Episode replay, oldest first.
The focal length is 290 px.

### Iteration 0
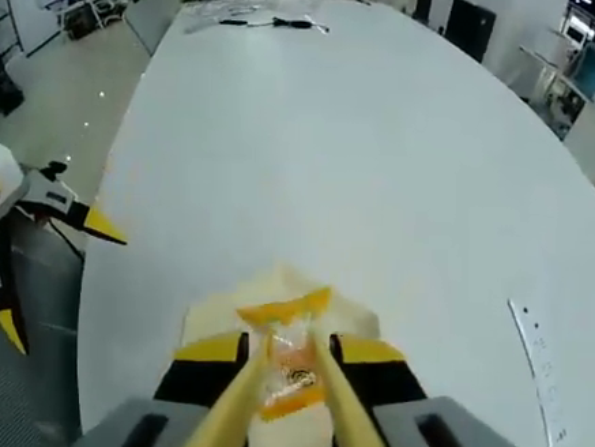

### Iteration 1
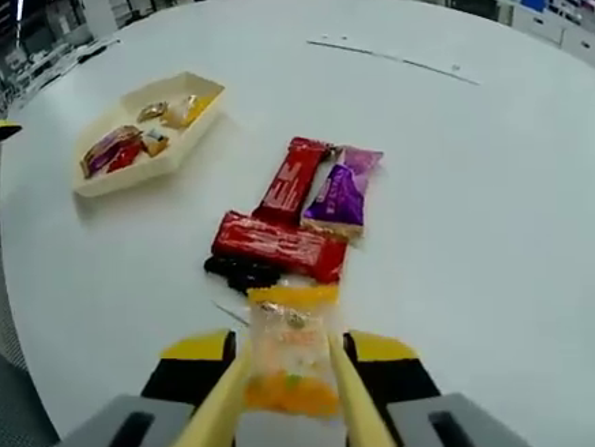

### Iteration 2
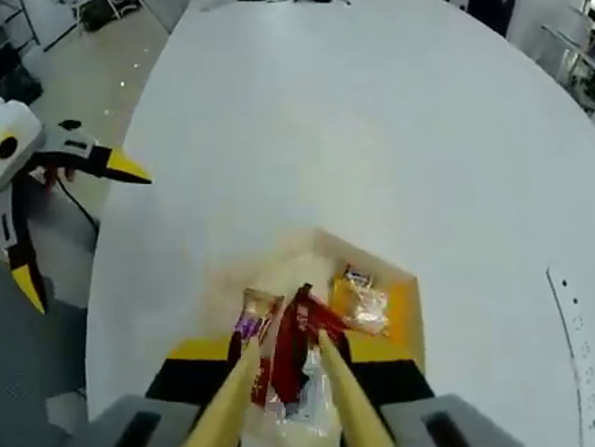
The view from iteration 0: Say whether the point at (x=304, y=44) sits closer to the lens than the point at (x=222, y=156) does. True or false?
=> False
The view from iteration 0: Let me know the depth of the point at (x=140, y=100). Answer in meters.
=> Estimated at 0.551 m.
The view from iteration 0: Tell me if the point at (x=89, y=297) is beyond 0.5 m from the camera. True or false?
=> False
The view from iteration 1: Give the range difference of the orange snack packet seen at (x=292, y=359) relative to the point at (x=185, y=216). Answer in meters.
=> Something like -0.080 m.
